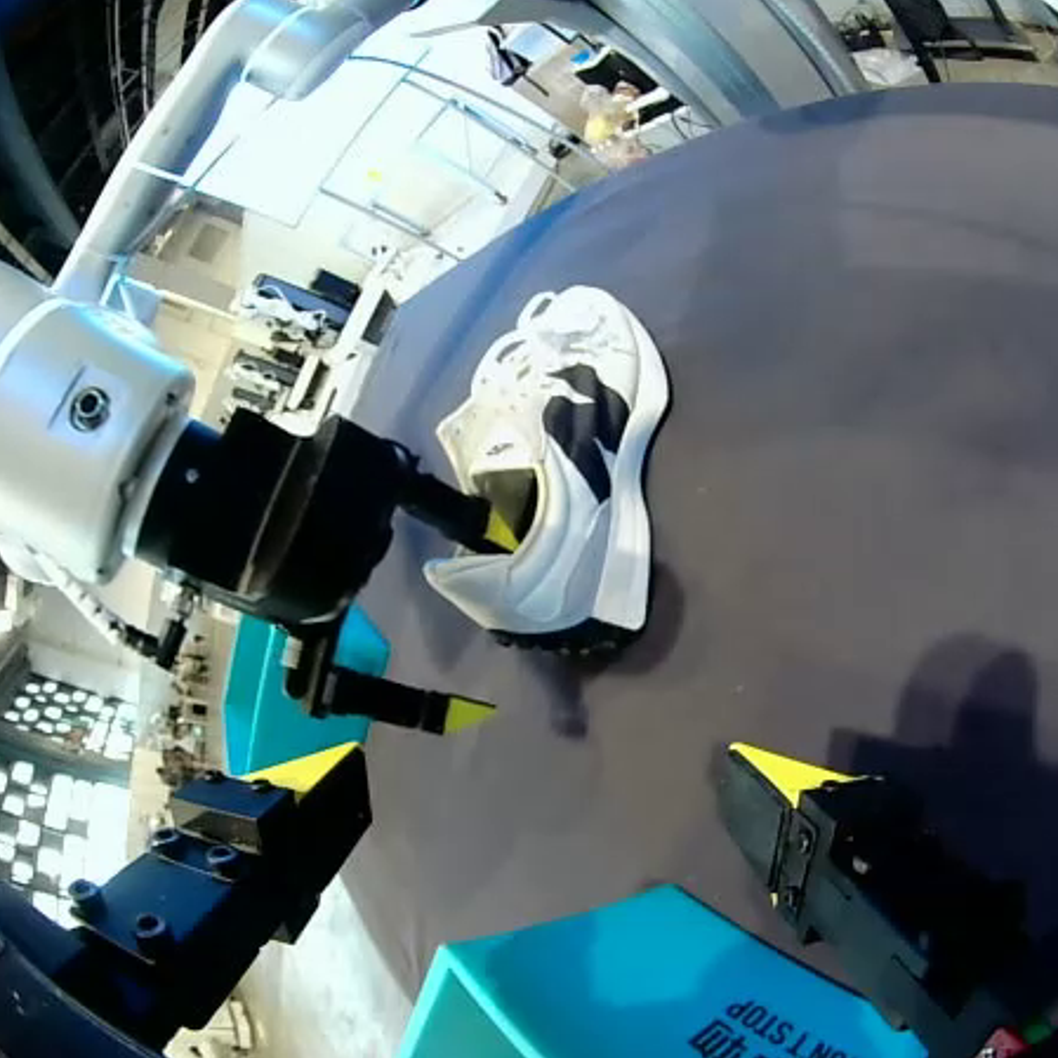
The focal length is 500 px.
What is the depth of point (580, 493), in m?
0.277
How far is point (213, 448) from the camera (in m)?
0.152
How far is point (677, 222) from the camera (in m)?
0.370
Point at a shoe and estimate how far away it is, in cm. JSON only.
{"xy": [554, 425], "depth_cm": 28.3}
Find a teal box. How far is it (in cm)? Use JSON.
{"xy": [265, 729], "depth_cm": 46.6}
